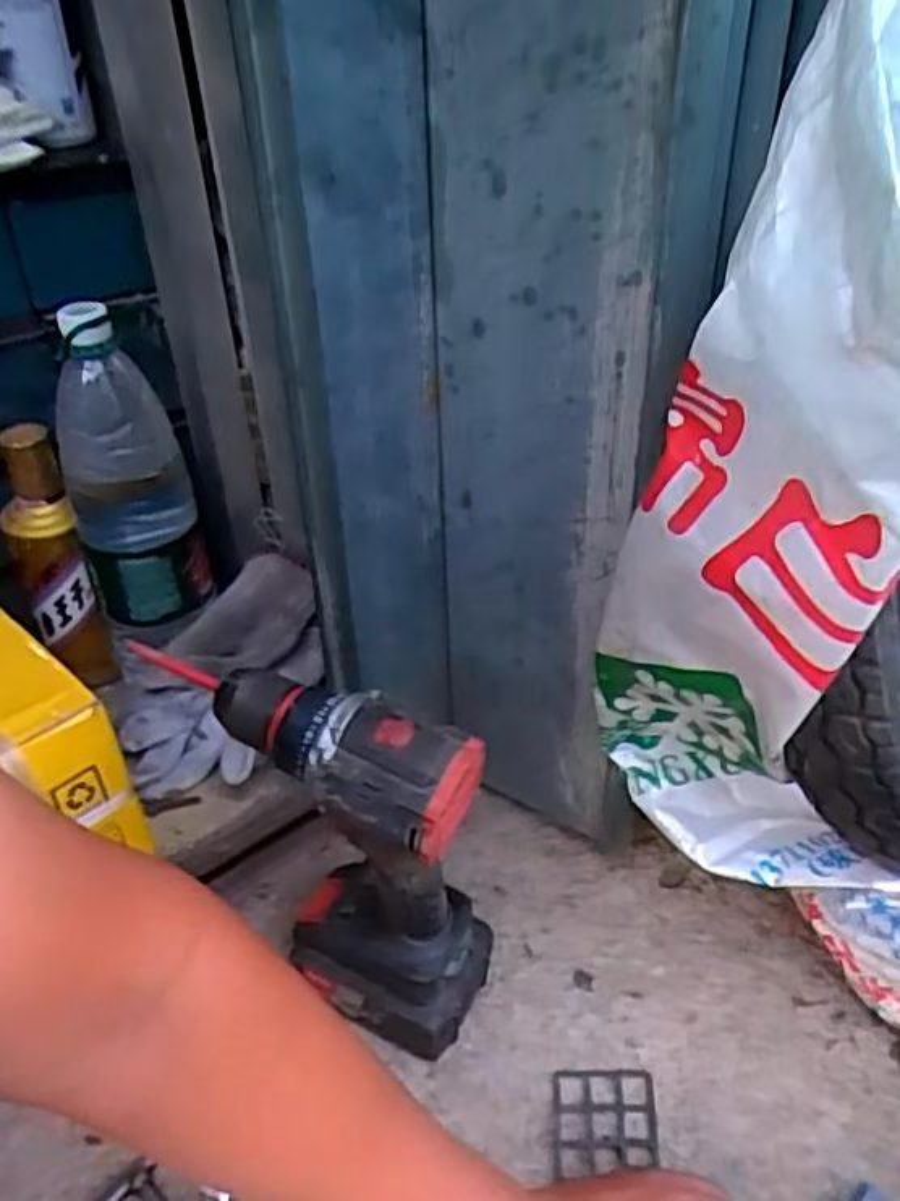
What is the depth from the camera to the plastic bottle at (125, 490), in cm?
68.1
